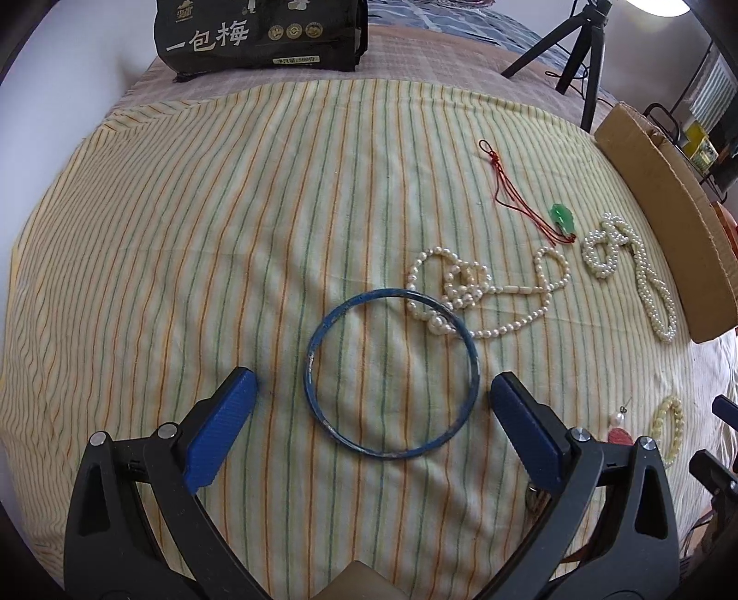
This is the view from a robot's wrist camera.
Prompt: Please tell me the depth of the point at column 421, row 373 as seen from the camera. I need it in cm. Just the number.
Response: 11.1

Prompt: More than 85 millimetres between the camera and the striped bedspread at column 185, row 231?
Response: Yes.

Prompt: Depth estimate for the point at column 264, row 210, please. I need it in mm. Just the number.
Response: 134

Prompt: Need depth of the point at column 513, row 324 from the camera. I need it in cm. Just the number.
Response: 12.3

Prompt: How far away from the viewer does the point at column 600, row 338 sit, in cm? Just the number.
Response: 12.3

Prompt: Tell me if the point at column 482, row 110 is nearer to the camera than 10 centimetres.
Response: No.

